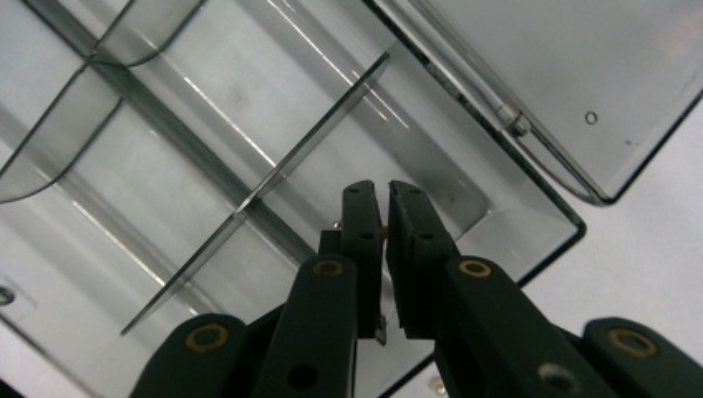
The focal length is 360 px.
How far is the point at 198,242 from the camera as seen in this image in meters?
0.132

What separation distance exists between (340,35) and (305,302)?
3.52 inches

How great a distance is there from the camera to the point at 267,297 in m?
0.135

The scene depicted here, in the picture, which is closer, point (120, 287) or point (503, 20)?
point (503, 20)

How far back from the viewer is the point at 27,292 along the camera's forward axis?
0.460ft

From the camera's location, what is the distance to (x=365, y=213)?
8.5 centimetres

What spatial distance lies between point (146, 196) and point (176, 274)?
30 mm

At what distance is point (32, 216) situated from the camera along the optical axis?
13.3 centimetres

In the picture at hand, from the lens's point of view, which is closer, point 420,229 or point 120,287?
point 420,229

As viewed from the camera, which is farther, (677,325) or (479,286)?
(677,325)

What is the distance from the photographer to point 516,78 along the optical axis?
0.116 metres

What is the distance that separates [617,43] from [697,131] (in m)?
0.039

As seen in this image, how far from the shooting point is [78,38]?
0.120m

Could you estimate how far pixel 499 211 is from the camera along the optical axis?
12.4 cm

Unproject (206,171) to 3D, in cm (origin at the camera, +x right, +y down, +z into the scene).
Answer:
(-5.1, -0.9, 12.6)

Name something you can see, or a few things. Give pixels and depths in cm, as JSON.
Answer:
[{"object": "lid", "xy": [564, 75], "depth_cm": 11.5}, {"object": "thin divider", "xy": [315, 141], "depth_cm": 12.3}]

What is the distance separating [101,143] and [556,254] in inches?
5.71

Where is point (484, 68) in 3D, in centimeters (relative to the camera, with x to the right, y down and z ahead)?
(4.3, -4.2, 11.6)
